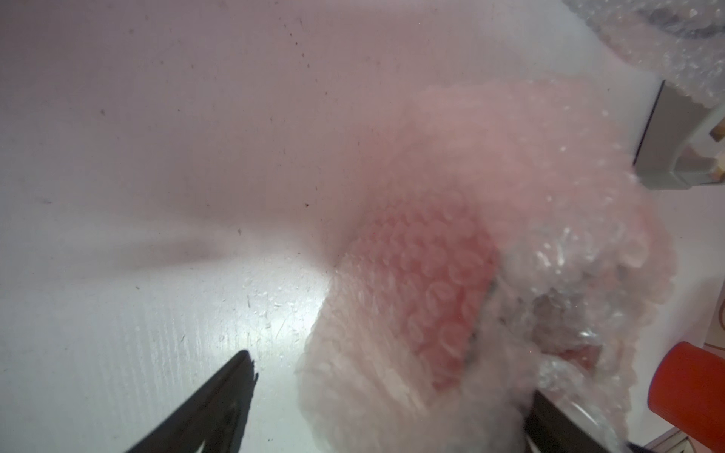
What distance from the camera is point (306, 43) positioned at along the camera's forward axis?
4.71 inches

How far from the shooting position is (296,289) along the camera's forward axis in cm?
14.3

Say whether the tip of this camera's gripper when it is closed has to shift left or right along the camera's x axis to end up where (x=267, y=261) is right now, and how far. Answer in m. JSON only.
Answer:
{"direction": "left", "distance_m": 0.051}

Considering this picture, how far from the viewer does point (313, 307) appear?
0.489ft

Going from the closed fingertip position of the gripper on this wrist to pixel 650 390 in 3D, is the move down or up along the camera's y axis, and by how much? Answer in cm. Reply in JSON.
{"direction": "down", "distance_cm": 16.0}

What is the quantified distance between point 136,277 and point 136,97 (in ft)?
0.24

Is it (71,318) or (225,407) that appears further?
(71,318)

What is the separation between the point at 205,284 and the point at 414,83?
149 millimetres

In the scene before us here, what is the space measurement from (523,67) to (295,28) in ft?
0.48

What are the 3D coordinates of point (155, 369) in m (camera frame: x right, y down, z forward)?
(-0.103, 0.068, 0.126)

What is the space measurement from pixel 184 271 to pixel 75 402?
73mm

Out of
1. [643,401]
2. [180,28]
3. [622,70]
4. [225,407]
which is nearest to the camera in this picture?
[225,407]

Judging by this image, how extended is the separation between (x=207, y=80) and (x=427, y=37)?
0.11 meters

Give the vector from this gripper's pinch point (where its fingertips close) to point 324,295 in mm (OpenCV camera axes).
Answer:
(-23, -11, 54)

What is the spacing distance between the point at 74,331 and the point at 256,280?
76mm

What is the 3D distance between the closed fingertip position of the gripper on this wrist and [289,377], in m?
0.08

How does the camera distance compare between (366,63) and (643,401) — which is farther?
(643,401)

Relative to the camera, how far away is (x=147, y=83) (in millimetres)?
103

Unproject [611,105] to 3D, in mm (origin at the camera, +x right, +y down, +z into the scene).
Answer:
(202, -89, 205)

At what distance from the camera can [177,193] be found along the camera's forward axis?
114 millimetres

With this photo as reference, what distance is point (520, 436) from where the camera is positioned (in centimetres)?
6.9

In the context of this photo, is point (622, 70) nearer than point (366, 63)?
No

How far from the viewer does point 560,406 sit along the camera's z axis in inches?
2.95

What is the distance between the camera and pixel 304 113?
0.12m

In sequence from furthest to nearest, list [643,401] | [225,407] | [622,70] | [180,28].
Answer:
[643,401]
[622,70]
[180,28]
[225,407]

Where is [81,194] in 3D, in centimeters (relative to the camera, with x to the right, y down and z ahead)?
(-11.4, -1.1, 10.3)

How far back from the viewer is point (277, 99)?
120 mm
